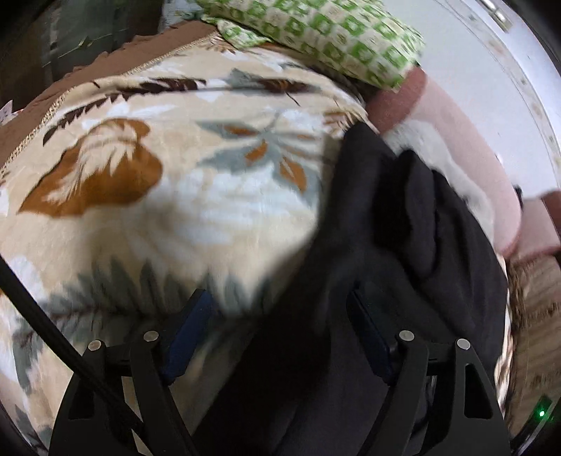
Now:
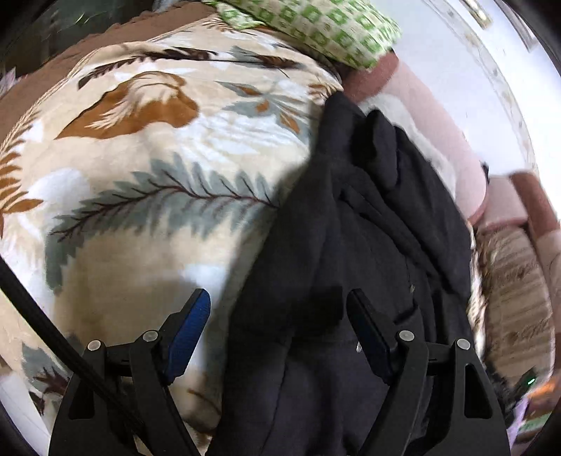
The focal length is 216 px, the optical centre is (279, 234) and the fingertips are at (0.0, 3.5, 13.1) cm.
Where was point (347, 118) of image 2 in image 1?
[370, 162]
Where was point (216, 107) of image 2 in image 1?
[188, 164]
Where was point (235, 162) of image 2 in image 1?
[199, 258]
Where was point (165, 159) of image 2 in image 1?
[106, 263]
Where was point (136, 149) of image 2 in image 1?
[80, 240]
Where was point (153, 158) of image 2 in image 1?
[93, 258]
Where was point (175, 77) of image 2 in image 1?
[136, 126]
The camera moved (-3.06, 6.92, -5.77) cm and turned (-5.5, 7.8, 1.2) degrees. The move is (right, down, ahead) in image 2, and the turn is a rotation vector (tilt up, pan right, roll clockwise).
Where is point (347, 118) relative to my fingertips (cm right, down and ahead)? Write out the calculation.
In image 1: (370, 162)
Lens distortion: too large to triangulate
Estimated depth ≈ 26.3 cm
Right of the camera ≈ 9.6 cm
Down from the camera ≈ -16.5 cm
From the fingertips = (right, down, depth) − fingertips = (9.6, -16.5, 26.3) − (0.0, 3.5, 13.1) = (9.6, -20.0, 13.2) cm
Between the fingers? no
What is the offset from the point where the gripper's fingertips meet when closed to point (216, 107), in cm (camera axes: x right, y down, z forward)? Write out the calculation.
In image 1: (188, 164)
Lens distortion: noticeable, but triangulation still works here
Corrected for the turn = (188, 164) rotated by (5.5, -7.8, -1.2) degrees = (145, 137)
Shift in x = 145 − 216 = -71 px
Pixels from centre = 145 − 279 = -134 px
Depth = (focal length × move right − pixels from centre × move ahead) ÷ shift = (216 × (-3.06) − (-134) × (-5.77)) ÷ (-71) = (-660.96 − 773.18) ÷ (-71) = -1434.14 ÷ (-71) = 20.2 cm
Right of the camera ≈ -6.9 cm
Down from the camera ≈ -14.1 cm
From the fingertips = (right, down, depth) − fingertips = (-6.9, -14.1, 20.2) − (0.0, 3.5, 13.1) = (-6.9, -17.6, 7.1) cm
Between the fingers? no
